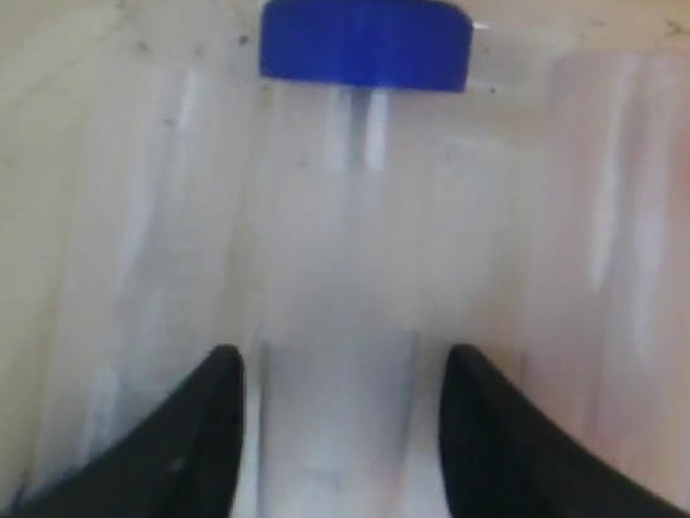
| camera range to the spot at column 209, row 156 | 120 millimetres |
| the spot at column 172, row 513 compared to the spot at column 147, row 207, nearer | The spot at column 172, row 513 |
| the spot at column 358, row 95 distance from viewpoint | 114 millimetres |
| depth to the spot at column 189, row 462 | 79 millimetres |
